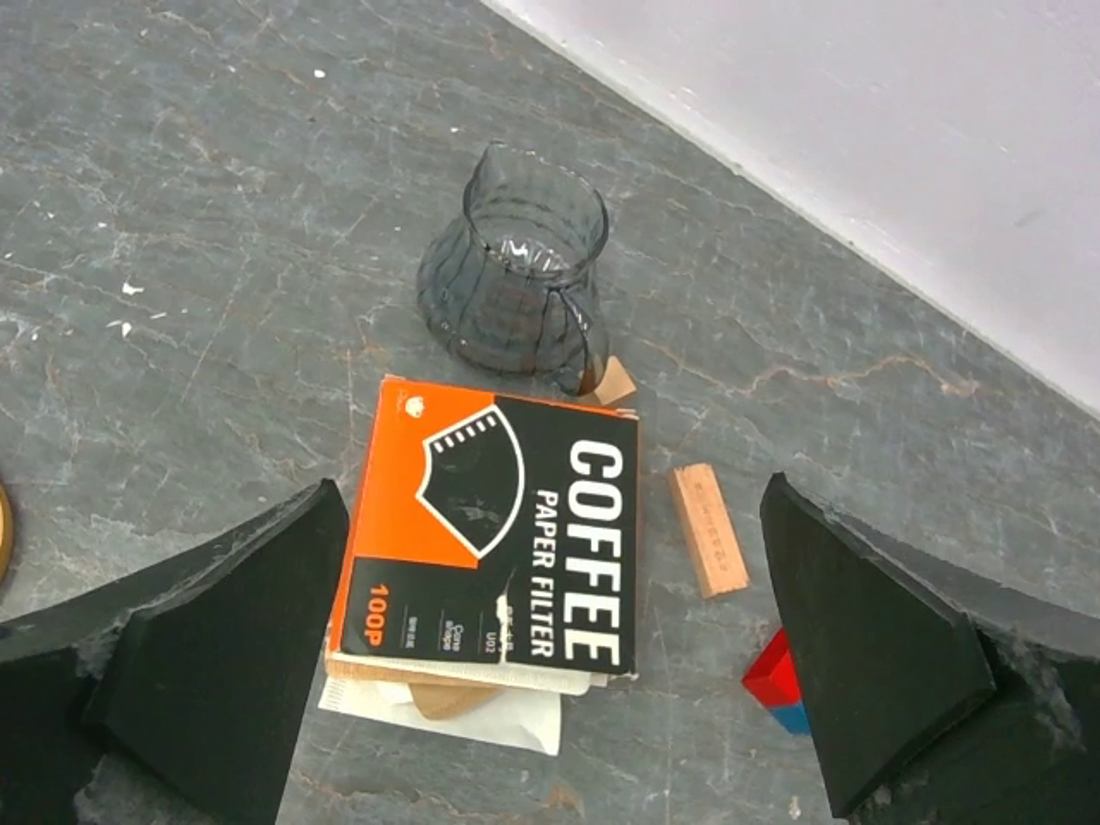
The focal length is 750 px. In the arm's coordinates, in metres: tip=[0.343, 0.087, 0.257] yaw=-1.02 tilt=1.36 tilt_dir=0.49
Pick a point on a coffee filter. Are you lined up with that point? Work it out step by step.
Coffee filter: at (514, 724)
Spot straight below the gripper: (439, 648)
Error right in the image ≈ 0.045 m
Error up in the image ≈ -0.025 m
Image right, in the arm's axes = (cos(yaw), sin(yaw)) = (cos(-1.02), sin(-1.02)) = (0.523, -0.852)
Image up, in the arm's axes = (-sin(yaw), cos(yaw)) = (0.852, 0.523)
Move = error right × image right + error up × image up = 0.045 × (0.523, -0.852) + (-0.025) × (0.852, 0.523) = (0.002, -0.051) m
Target = tip + move = (0.343, 0.087) + (0.002, -0.051) = (0.345, 0.036) m
Distance to move = √(0.002² + (-0.051)²) = 0.051 m
Lined up (within 0.02 m)? 0.051 ≥ 0.02, so no
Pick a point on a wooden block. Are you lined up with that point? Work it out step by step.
Wooden block: at (708, 528)
Spot straight below the gripper: (439, 648)
Error right in the image ≈ 0.151 m
Error up in the image ≈ 0.079 m
Image right, in the arm's axes = (cos(yaw), sin(yaw)) = (cos(-1.02), sin(-1.02)) = (0.523, -0.852)
Image up, in the arm's axes = (-sin(yaw), cos(yaw)) = (0.852, 0.523)
Move = error right × image right + error up × image up = 0.151 × (0.523, -0.852) + 0.079 × (0.852, 0.523) = (0.146, -0.087) m
Target = tip + move = (0.343, 0.087) + (0.146, -0.087) = (0.489, 0.000) m
Distance to move = √(0.146² + (-0.087)²) = 0.170 m
Lined up (within 0.02 m)? 0.170 ≥ 0.02, so no
